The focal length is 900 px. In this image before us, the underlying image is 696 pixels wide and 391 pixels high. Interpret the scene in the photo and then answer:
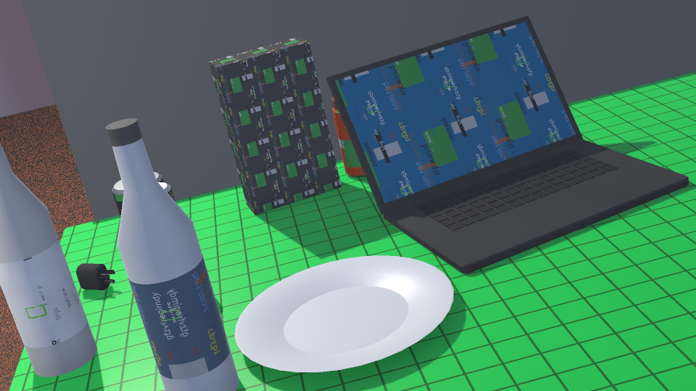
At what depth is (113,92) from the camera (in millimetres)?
1739

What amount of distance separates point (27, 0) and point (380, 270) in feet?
3.115

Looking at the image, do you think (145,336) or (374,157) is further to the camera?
(374,157)

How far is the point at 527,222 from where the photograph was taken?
114.4cm

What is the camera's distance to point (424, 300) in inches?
40.02

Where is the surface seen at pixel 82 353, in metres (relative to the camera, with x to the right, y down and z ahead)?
(-0.310, 0.185, 1.056)

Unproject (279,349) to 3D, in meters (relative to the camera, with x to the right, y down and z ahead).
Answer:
(-0.075, 0.168, 0.983)

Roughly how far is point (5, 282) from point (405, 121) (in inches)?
23.29

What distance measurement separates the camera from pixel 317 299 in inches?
42.63

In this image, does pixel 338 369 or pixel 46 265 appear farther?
pixel 46 265

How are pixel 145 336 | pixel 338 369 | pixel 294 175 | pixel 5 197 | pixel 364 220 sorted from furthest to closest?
pixel 294 175, pixel 364 220, pixel 145 336, pixel 5 197, pixel 338 369

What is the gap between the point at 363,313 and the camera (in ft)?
3.382

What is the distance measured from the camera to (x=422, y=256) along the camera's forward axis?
3.745 ft

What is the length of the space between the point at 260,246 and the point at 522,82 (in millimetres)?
467

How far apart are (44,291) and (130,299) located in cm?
19.4

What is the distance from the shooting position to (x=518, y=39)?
1.385m

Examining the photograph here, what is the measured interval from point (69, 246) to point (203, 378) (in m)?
0.599

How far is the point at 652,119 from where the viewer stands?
1.417 m

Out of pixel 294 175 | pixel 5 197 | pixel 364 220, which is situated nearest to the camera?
pixel 5 197

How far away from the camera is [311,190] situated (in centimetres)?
140.3

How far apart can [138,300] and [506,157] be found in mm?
644

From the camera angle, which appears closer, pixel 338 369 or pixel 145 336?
pixel 338 369

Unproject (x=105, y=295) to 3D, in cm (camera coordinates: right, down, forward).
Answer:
(-32.9, 13.6, 122.4)
